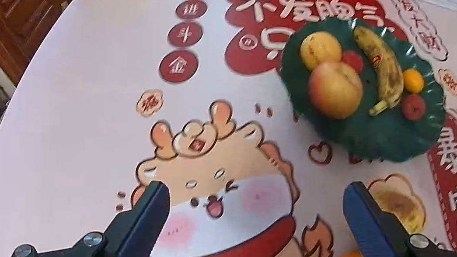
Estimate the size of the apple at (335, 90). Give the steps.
Actual size ≈ 6.1 cm
Opposite edges: (335, 62), (335, 119)
Size in the image = 119 - 62 = 57 px
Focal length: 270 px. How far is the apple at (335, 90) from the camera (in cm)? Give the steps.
Distance from the camera = focal length * actual size / size in the image = 270 * 6.1 / 57 = 28.9 cm
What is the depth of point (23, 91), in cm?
32.6
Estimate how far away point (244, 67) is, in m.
0.355
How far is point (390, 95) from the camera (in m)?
0.301
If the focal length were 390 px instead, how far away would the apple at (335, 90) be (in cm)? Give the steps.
Distance from the camera = focal length * actual size / size in the image = 390 * 6.1 / 57 = 41.7 cm
